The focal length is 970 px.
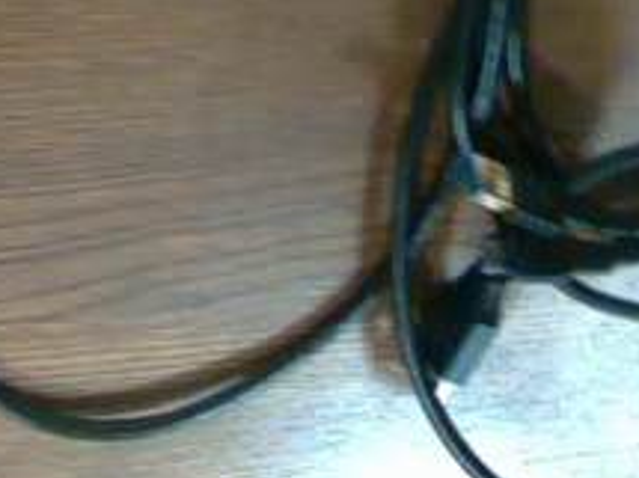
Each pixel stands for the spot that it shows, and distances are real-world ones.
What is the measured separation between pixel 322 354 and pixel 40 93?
11.1 centimetres

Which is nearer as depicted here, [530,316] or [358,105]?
[358,105]

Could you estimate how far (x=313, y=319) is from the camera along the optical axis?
281 millimetres

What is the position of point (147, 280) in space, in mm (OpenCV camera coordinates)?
(-47, 11, 259)

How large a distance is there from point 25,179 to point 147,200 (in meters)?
0.032

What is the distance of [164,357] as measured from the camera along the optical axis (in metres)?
0.267

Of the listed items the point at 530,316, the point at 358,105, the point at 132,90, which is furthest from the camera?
the point at 530,316

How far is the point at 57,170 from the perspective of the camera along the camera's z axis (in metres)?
0.242

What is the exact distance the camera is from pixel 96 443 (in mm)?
266

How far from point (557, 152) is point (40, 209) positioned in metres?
0.153

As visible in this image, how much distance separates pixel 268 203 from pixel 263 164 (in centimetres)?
1.1

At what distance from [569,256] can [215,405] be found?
11.3cm

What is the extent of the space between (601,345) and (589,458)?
1.58 inches

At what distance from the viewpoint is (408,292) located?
0.284 m

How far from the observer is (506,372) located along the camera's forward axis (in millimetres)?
311

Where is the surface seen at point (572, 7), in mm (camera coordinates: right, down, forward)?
(74, -69, 284)

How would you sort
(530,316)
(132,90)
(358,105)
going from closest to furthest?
(132,90) < (358,105) < (530,316)

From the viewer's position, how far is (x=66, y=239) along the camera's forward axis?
9.74 inches

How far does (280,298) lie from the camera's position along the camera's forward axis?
10.83 inches

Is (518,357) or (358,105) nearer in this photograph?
(358,105)

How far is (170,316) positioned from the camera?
0.264 meters

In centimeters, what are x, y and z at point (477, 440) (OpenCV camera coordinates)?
(4.9, 6.3, 31.4)
